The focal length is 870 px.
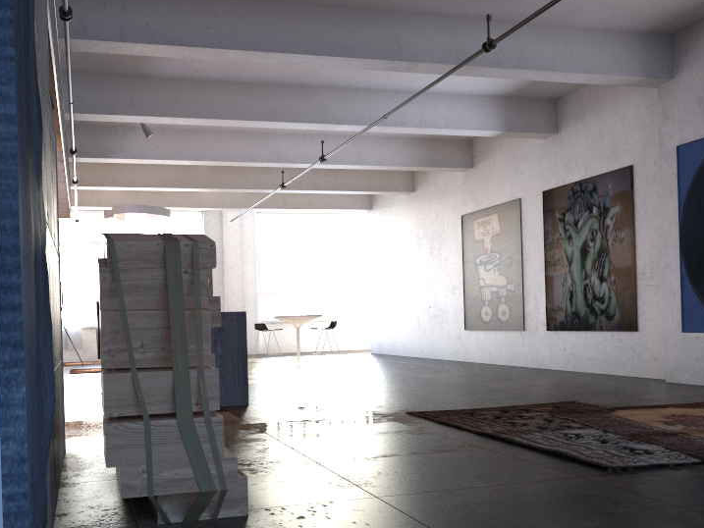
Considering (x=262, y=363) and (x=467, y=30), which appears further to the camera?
(x=262, y=363)

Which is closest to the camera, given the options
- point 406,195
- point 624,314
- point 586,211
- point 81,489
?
point 81,489

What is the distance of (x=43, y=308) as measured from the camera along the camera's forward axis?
2.29 m

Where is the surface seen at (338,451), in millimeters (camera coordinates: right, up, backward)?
(-87, -1202, -5498)

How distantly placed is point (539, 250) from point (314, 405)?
5.99m

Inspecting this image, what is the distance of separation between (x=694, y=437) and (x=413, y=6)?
531cm

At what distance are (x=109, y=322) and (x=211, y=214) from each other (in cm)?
1921

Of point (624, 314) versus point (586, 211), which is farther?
point (586, 211)

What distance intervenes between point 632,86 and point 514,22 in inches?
97.4

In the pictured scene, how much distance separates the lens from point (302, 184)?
17650mm

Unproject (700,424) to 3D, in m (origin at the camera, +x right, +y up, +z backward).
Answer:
(2.46, -1.13, -6.04)

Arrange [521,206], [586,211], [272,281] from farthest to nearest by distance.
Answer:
1. [272,281]
2. [521,206]
3. [586,211]

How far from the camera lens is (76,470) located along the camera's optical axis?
5112 mm

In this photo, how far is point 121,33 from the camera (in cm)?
822

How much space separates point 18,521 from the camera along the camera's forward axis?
1.71m

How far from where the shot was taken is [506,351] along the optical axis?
14.4 m

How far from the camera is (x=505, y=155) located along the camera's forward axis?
568 inches

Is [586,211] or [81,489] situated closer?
[81,489]

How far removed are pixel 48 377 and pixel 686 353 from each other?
8.71 metres

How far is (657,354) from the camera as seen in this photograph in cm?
1054

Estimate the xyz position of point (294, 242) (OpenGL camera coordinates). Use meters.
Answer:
(-1.56, 0.56, -23.55)

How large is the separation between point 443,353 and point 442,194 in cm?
309

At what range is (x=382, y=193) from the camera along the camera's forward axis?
18414mm
